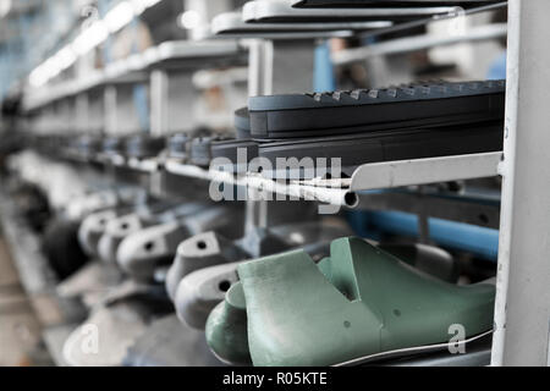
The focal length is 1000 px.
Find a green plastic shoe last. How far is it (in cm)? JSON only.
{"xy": [348, 307], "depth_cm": 85.9}
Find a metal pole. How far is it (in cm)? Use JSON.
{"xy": [259, 88], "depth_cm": 119.9}
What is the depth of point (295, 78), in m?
1.172
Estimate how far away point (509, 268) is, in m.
0.807
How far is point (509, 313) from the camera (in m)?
0.814
